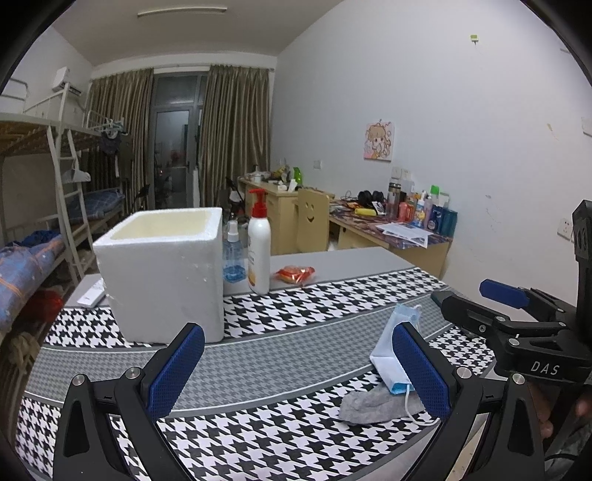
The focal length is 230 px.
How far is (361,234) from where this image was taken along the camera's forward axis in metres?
0.961

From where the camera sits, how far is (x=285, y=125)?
9.650ft

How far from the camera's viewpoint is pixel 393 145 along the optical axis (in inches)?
52.95

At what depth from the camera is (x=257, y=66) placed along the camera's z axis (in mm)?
2862

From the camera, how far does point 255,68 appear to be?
113.00 inches

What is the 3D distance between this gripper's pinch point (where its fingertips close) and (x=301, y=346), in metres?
0.209

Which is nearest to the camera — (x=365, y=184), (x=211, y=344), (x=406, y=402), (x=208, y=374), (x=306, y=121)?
(x=406, y=402)

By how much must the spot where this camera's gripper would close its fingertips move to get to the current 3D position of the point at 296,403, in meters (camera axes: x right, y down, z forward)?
(-0.002, 0.133, 0.094)

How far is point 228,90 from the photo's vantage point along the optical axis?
2.864 m

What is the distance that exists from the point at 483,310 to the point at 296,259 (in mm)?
512

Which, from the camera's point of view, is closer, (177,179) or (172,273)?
(172,273)

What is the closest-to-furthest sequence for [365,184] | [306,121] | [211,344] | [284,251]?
[211,344]
[365,184]
[284,251]
[306,121]

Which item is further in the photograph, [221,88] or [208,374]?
[221,88]

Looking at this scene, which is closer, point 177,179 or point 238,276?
point 238,276

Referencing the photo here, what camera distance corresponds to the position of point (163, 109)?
2.684 metres

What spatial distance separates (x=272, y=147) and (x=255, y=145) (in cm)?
28.7

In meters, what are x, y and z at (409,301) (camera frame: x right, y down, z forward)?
(0.241, 0.096, 0.444)

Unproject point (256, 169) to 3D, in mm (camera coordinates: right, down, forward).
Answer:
(-647, -1392, 3375)

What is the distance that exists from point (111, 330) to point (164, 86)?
4171mm

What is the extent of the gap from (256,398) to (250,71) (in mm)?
4313

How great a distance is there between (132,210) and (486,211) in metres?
3.315

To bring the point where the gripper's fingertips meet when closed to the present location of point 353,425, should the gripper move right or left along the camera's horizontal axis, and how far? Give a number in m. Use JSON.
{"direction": "right", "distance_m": 0.061}

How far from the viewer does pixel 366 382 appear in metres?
0.256

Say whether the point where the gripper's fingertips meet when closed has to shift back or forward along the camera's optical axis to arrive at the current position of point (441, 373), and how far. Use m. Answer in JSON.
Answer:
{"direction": "back", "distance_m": 0.065}

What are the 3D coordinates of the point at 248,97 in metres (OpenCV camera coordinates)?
(-0.828, -2.676, 3.065)

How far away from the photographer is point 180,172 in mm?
3277

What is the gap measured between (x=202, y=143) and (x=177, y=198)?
103.8cm
